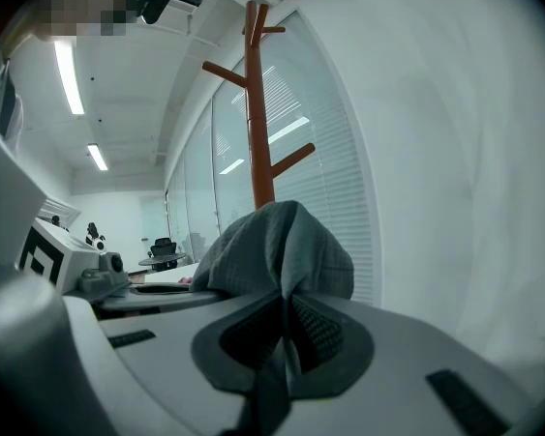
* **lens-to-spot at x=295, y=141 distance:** 57 centimetres
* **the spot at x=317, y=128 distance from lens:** 48 centimetres
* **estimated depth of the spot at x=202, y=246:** 149 centimetres
